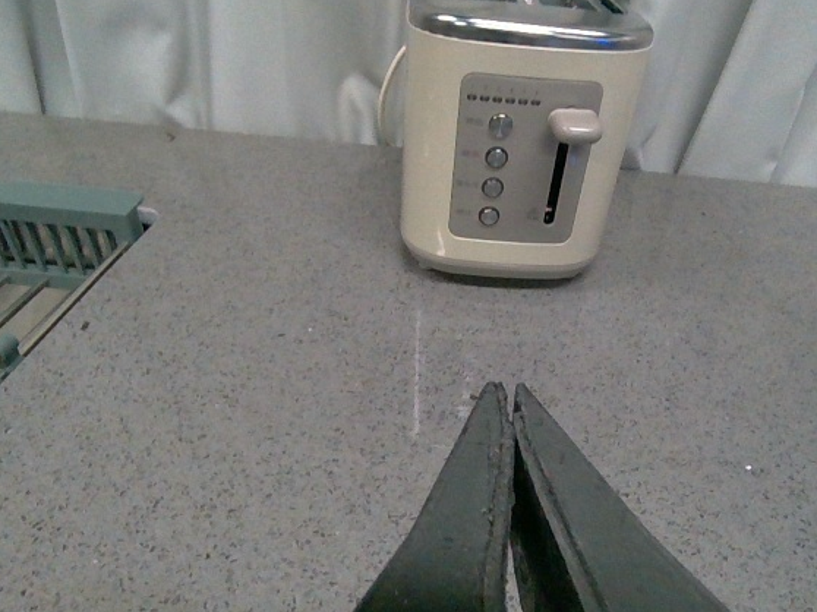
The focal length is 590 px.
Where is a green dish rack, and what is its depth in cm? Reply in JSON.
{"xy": [49, 239], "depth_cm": 54.0}
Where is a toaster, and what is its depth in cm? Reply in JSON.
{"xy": [526, 59], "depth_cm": 33.6}
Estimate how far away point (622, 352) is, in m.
0.39
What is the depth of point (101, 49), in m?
0.61
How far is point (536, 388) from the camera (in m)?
0.35
